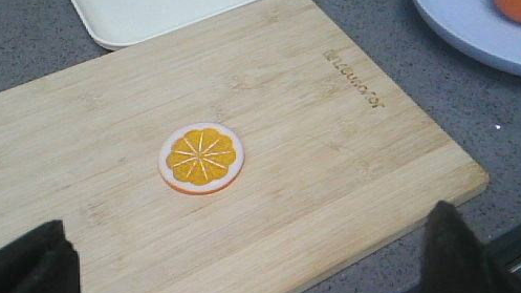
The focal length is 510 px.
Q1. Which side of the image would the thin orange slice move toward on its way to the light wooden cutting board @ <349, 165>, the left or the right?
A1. Right

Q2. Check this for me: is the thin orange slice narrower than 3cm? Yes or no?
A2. No

